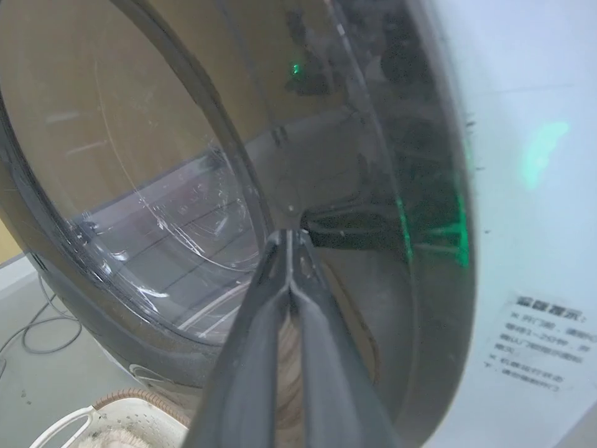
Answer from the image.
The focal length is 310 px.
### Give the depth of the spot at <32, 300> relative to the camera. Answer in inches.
I'd say 32.4 inches.

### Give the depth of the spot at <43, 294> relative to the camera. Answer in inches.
I'd say 33.1 inches.

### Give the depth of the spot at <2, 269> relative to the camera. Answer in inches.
I'd say 33.3 inches.

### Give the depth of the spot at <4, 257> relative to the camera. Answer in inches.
I'd say 33.1 inches.

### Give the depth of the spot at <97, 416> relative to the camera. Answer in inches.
I'd say 16.5 inches.

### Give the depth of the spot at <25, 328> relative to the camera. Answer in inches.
I'd say 29.0 inches.

